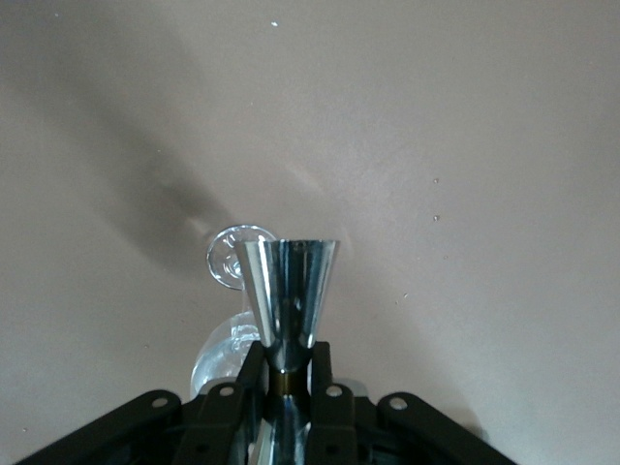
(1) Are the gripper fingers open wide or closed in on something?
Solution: They're closed in around the narrow waist of a shiny metal piece.
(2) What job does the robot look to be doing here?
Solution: Handling bar tools, likely drink prep
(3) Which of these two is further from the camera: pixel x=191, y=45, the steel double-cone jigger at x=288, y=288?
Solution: pixel x=191, y=45
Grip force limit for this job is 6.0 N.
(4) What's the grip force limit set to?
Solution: The grip force limit is 6.0 N.
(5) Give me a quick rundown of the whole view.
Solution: A black gripper at the bottom of the frame is holding a shiny metal double-cone measure by its waist. Behind it is a clear stemmed glass, partly hidden. The rest is a plain grey-beige surface with a few droplets or specks and a soft shadow on the left.
